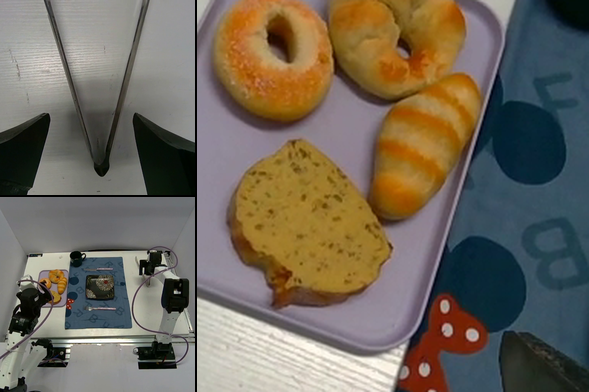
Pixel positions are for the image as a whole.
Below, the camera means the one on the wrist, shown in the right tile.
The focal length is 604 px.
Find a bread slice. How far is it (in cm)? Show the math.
Pixel: (309, 221)
Endpoints: (257, 162), (349, 296)
Apparent size = √((349 - 257)² + (296 - 162)²) = 163 px
Real size ≈ 10.8 cm
Distance = focal length · real size / apparent size = 604 · 10.8 / 163 = 40.0 cm
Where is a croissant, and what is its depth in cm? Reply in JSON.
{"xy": [424, 146], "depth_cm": 41.6}
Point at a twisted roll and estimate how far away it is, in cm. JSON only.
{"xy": [395, 3], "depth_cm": 43.6}
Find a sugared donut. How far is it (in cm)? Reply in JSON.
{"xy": [274, 52], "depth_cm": 43.9}
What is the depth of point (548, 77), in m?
0.498
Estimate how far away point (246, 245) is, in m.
0.388
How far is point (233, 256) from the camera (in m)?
0.404
